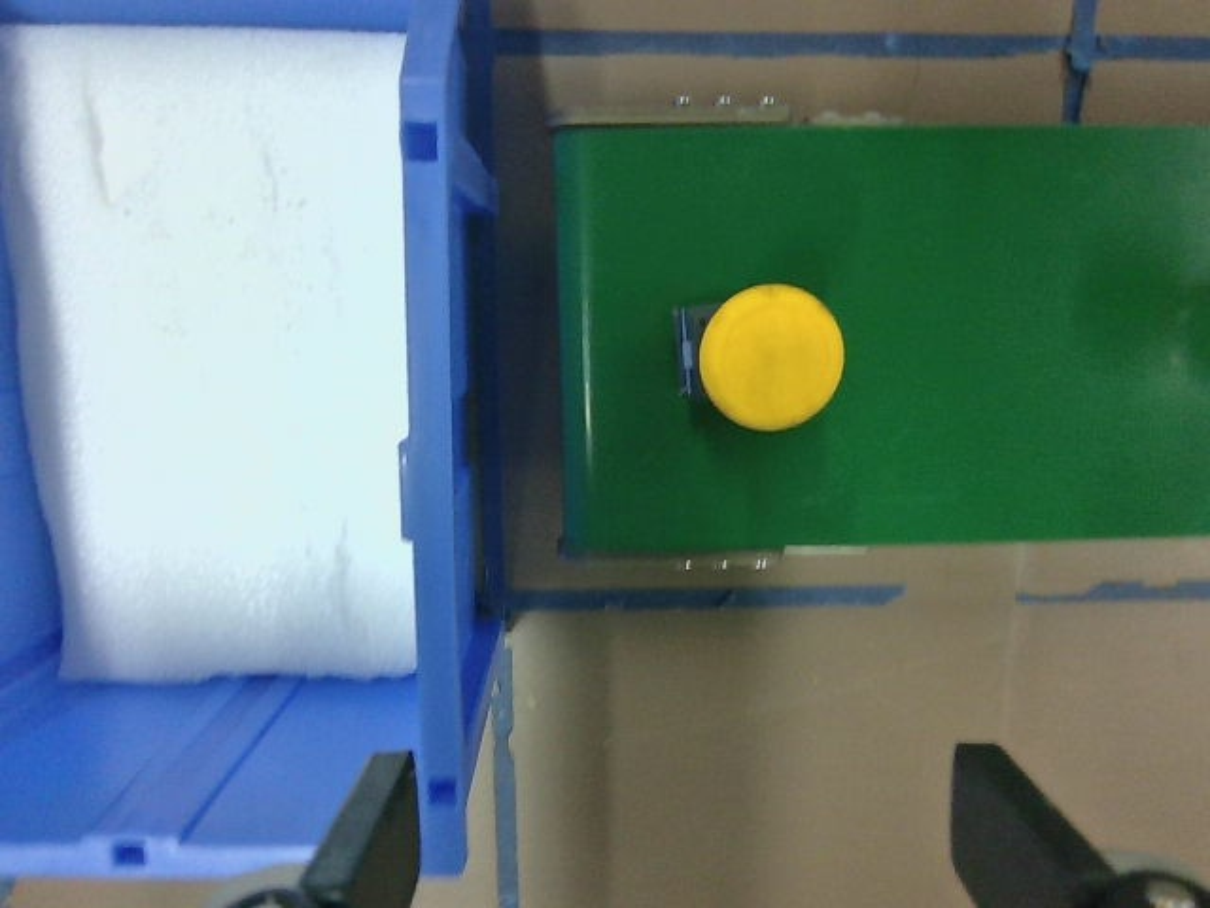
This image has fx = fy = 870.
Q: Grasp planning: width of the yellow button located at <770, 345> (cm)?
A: 4.4 cm wide.
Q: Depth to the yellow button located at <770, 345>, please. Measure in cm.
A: 26.7 cm.
